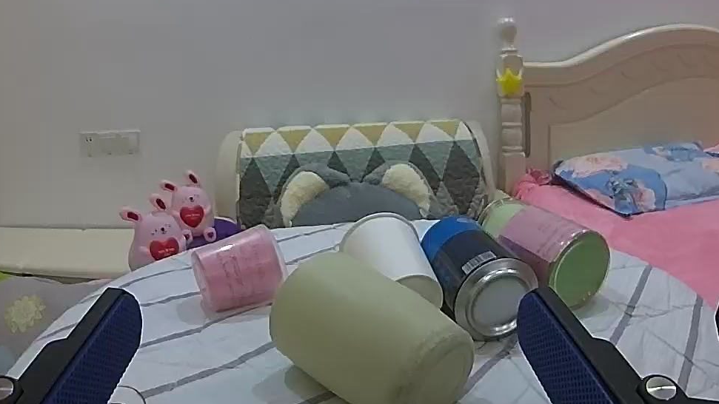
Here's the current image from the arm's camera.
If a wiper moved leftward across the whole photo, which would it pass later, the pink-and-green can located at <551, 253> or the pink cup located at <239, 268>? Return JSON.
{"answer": "the pink cup"}

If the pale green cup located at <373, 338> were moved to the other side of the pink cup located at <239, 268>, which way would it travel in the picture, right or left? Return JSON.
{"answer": "left"}

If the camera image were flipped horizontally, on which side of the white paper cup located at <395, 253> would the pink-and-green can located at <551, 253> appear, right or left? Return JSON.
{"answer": "left"}

